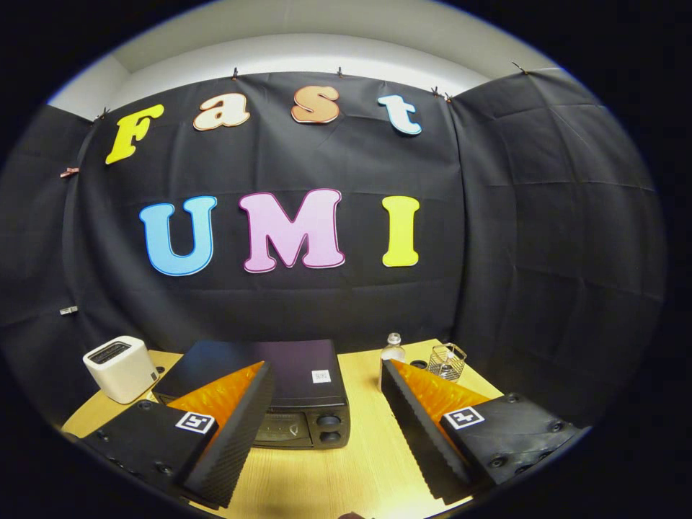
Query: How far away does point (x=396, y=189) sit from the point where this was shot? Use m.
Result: 0.927
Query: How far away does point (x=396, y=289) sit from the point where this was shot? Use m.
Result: 0.943
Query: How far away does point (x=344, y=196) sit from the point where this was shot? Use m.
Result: 0.870
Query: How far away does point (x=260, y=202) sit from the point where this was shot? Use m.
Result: 0.785
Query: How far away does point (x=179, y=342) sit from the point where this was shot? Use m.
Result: 0.700
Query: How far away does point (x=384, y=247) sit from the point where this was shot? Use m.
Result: 0.920
